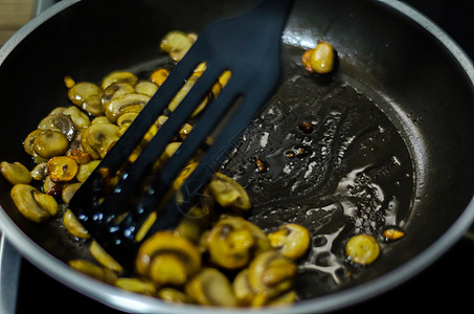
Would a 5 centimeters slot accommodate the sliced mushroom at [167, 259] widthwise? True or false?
true
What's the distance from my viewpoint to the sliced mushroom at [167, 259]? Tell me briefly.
The sliced mushroom at [167, 259] sits 0.358 meters from the camera.
